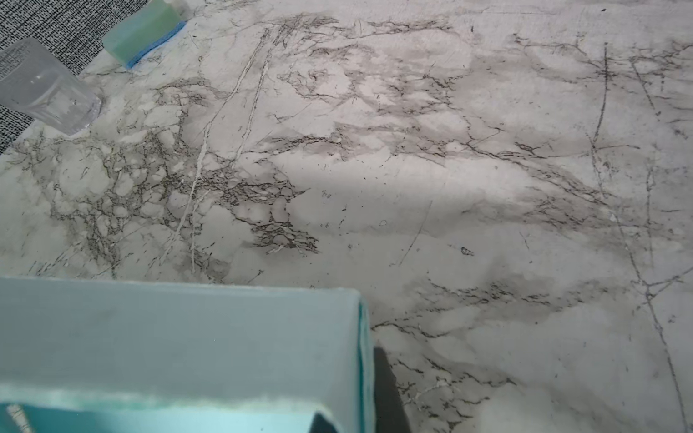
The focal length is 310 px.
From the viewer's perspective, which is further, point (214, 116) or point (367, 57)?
point (214, 116)

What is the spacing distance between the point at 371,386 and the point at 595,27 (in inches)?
13.12

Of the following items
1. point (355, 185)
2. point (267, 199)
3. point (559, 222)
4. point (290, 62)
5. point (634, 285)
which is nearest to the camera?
point (634, 285)

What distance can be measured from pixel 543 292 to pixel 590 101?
15.0 cm

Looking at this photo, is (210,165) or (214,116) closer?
(210,165)

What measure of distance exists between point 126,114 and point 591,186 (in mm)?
523

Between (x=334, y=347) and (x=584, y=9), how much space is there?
359 millimetres

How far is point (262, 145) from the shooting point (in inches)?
12.40

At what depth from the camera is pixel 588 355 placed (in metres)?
0.168

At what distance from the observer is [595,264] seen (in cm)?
18.3

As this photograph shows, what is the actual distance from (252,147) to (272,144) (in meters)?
0.024

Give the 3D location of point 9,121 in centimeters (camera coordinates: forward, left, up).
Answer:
(51.9, 55.0, 14.7)

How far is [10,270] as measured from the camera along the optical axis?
1.163 feet

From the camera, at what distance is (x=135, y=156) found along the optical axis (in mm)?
372

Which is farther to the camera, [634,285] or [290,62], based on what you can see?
[290,62]

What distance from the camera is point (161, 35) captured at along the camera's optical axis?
46.6 cm

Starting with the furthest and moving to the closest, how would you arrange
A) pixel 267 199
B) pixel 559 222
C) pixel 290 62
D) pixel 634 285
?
pixel 290 62 → pixel 267 199 → pixel 559 222 → pixel 634 285

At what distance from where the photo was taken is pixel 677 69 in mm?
211

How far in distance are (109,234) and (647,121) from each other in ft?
1.583

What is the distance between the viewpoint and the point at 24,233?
374 mm

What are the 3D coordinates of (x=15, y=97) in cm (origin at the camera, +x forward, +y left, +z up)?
(37.2, 39.0, 13.3)

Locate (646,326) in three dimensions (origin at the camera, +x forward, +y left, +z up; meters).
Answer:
(0.165, -0.166, -0.056)

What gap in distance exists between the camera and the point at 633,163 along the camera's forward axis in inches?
7.76
